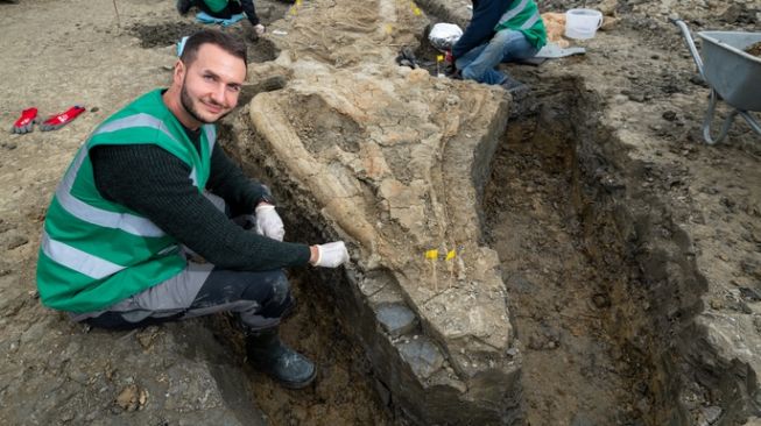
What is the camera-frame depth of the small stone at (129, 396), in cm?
206.1
